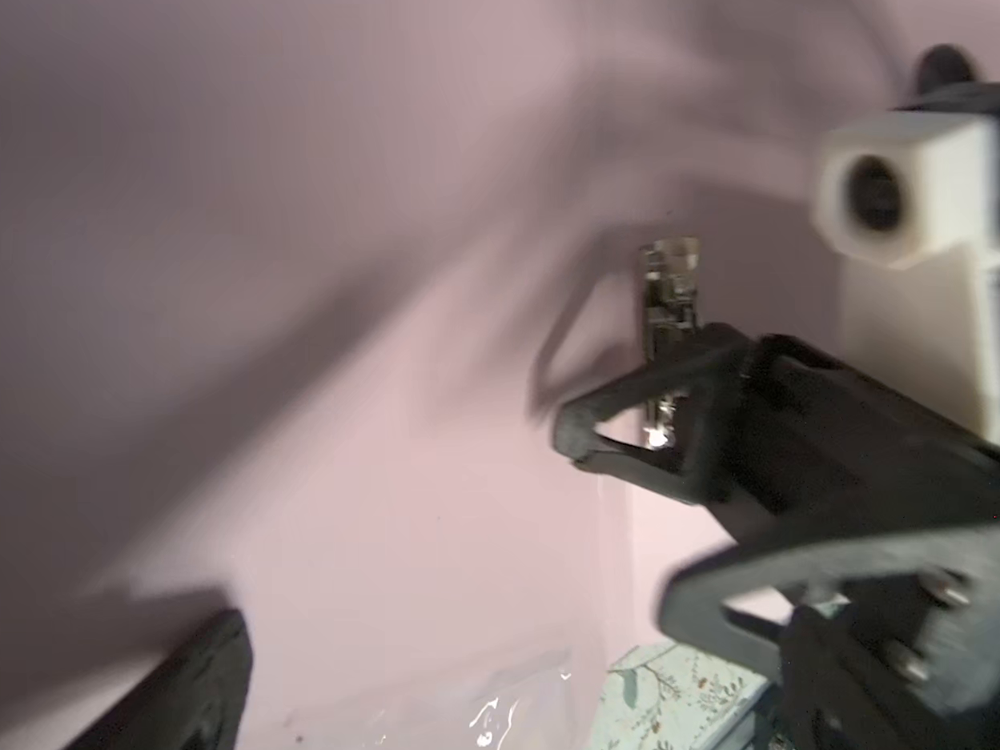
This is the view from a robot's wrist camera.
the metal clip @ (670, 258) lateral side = Right.
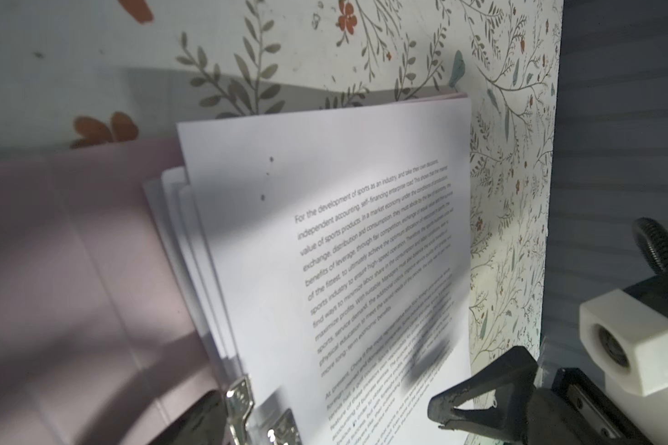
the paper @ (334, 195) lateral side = Left.
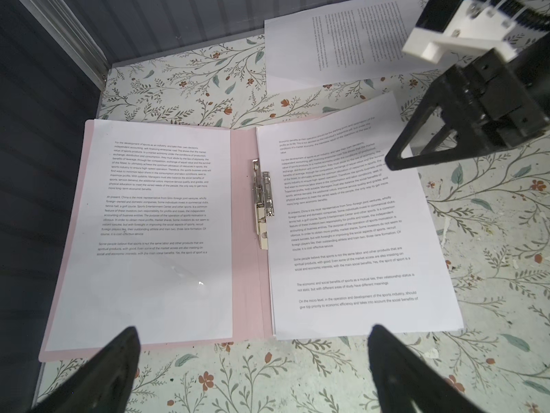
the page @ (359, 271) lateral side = Right.
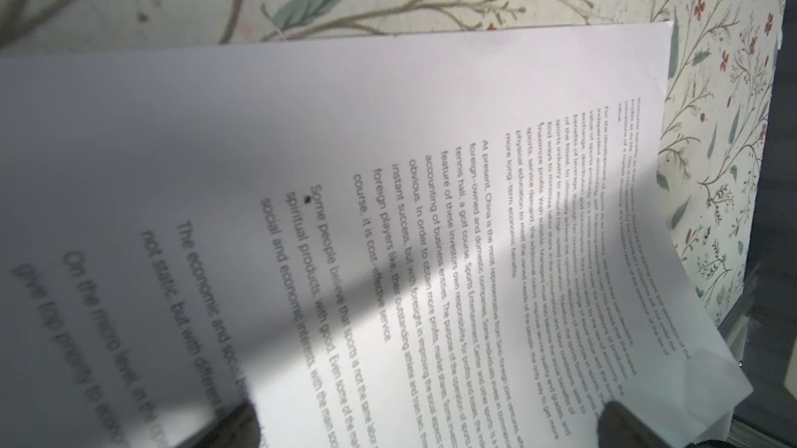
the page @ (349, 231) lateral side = Left.
